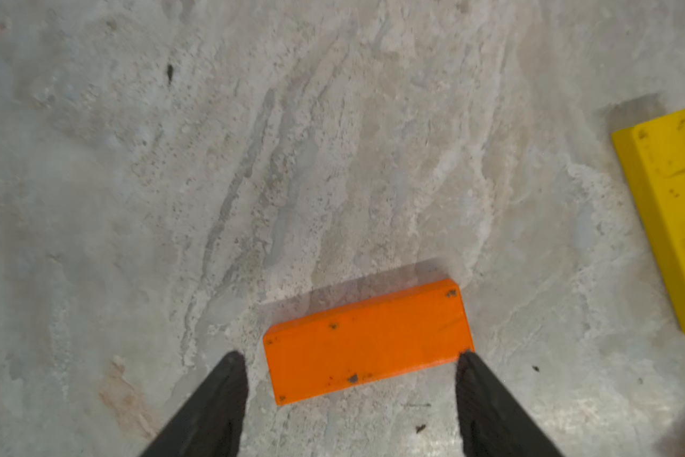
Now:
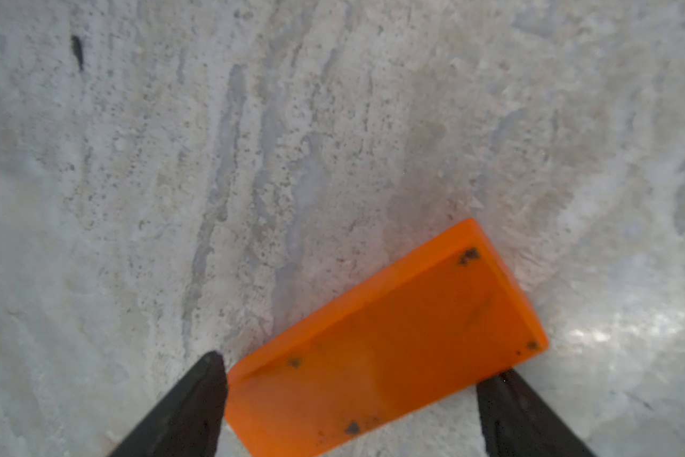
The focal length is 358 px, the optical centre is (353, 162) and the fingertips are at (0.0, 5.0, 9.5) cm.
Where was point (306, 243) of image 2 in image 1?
[300, 190]
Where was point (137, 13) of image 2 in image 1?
[215, 57]
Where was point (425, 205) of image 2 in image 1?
[369, 166]
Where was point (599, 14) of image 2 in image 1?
[444, 80]
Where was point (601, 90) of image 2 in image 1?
[447, 112]
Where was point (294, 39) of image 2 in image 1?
[305, 78]
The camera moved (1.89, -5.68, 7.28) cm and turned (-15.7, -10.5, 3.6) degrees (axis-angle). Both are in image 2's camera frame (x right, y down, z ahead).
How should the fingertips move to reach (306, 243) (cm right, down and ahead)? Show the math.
Match in image 1: (300, 190)
Lens distortion: small
With the camera's turn undone = (300, 190) rotated by (15.7, 10.5, -3.6) degrees = (365, 92)
Shift in y = 92 - 243 = -151 px
Pixels from centre = 92 - 162 = -70 px
Depth = (focal length * move down - pixels from centre * move ahead) / shift = (358 * (-5.68) - (-70) * 7.28) / (-151) = (-2033.44 - (-509.6)) / (-151) = -1523.84 / (-151) = 10.1 cm
Right of the camera ≈ -1.3 cm
Down from the camera ≈ 2.1 cm
From the fingertips = (right, down, depth) - fingertips = (-1.3, 2.1, 10.1) - (0.0, 5.0, 9.5) = (-1.3, -2.9, 0.6) cm
If I closed now, would that point be between the fingertips? no
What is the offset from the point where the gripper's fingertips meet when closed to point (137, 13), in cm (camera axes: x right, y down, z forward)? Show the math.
Match in image 1: (215, 57)
Lens distortion: small
With the camera's turn undone = (215, 57) rotated by (15.7, 10.5, -3.6) degrees = (265, -44)
Shift in x = 265 - 137 = 128 px
Pixels from centre = 265 - 353 = -88 px
Depth = (focal length * move right - pixels from centre * move ahead) / shift = (358 * 1.89 - (-88) * 7.28) / 128 = (676.62 - (-640.64)) / 128 = 1317.26 / 128 = 10.3 cm
Right of the camera ≈ -6.2 cm
Down from the camera ≈ -4.0 cm
From the fingertips = (right, down, depth) - fingertips = (-6.2, -4.0, 10.3) - (0.0, 5.0, 9.5) = (-6.2, -9.0, 0.8) cm
If I closed now, would that point be between the fingertips? no
